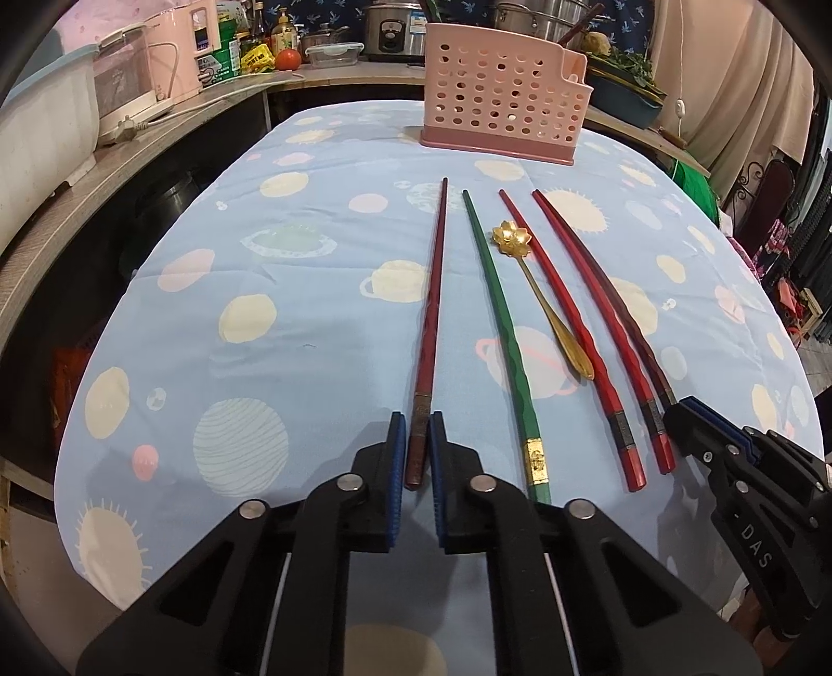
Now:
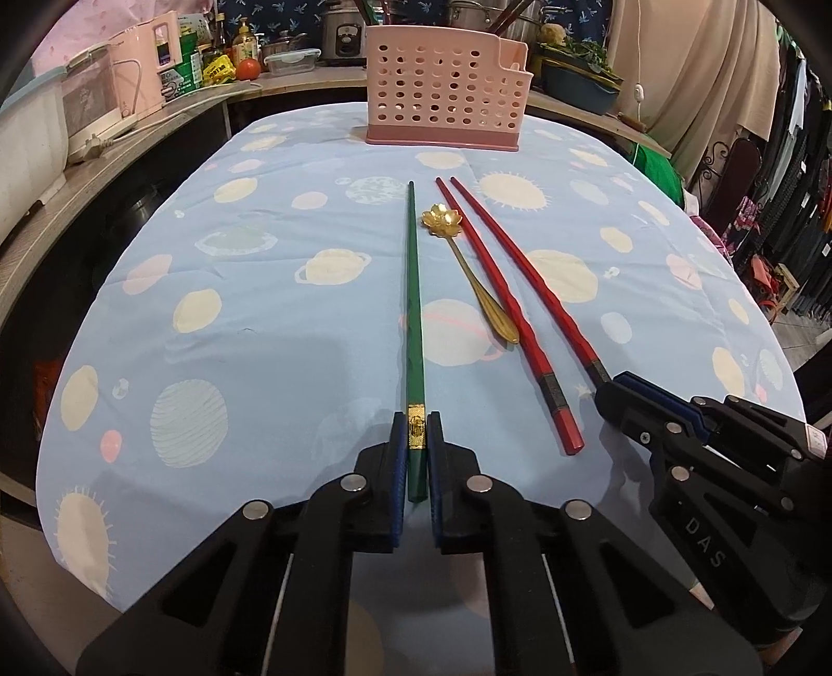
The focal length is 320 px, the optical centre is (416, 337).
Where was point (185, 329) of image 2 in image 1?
[234, 339]
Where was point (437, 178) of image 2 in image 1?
[500, 190]
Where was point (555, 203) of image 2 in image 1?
[614, 225]
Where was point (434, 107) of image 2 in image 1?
[494, 113]
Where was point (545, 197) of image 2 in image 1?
[604, 219]
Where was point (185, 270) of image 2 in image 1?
[230, 270]
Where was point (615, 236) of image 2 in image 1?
[670, 264]
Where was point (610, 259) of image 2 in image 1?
[666, 289]
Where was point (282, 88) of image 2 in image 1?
[326, 81]
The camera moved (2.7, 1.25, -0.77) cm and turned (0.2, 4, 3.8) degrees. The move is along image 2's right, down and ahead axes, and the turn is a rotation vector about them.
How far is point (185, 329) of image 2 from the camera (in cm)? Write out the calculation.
Match in image 1: (234, 339)
Lens distortion: too large to triangulate
Depth ≈ 15.0 cm
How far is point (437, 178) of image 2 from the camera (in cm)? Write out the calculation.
Match in image 1: (500, 190)
Lens distortion: too large to triangulate
Depth ≈ 25.8 cm
